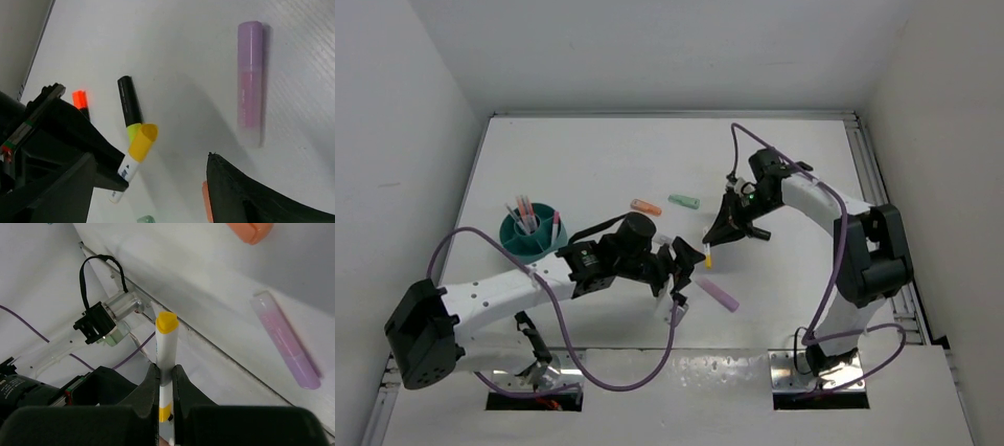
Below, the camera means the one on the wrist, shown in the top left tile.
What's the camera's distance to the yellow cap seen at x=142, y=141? 189 millimeters.
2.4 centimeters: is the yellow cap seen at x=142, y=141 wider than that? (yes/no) No.
